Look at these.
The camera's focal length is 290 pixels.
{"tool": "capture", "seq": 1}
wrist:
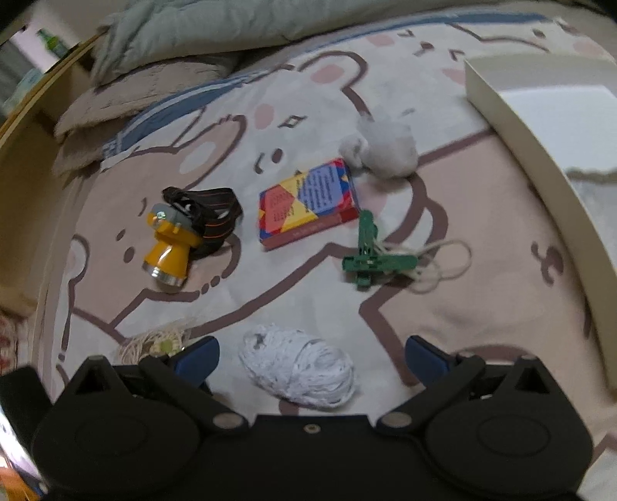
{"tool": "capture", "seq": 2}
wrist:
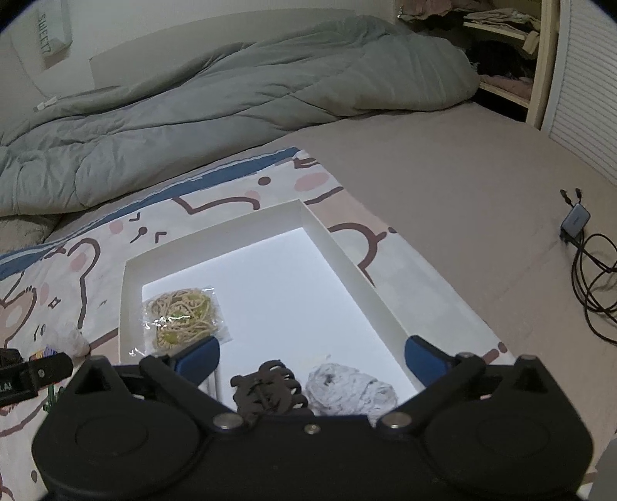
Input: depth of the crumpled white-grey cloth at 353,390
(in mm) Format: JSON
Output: {"value_mm": 223}
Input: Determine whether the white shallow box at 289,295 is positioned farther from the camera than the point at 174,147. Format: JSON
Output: {"value": false}
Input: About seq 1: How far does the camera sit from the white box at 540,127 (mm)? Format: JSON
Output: {"value_mm": 198}
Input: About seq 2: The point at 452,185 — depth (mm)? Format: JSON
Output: {"value_mm": 514}
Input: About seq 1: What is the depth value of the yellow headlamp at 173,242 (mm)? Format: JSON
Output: {"value_mm": 265}
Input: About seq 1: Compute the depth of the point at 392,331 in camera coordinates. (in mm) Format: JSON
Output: {"value_mm": 186}
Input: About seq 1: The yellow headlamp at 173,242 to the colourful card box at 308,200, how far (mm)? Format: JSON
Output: {"value_mm": 142}
